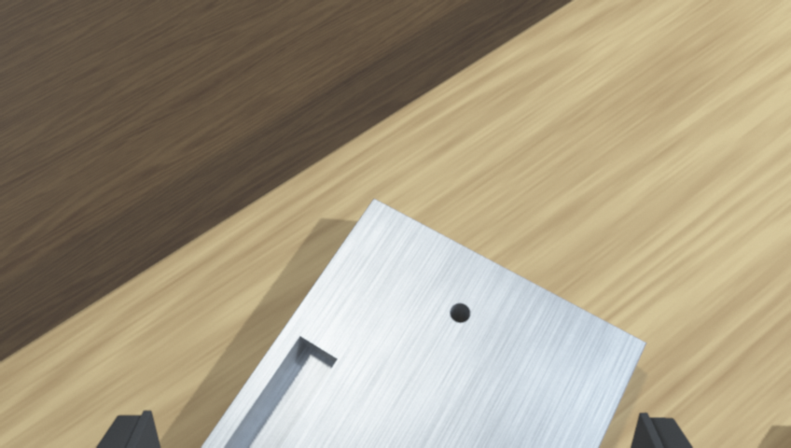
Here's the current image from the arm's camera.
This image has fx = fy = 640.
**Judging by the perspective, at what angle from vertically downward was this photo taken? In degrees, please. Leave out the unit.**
25

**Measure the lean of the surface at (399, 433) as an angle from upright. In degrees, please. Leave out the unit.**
90

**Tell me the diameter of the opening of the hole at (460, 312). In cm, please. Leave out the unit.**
0.8

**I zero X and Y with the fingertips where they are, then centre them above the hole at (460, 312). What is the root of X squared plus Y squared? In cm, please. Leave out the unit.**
6.2

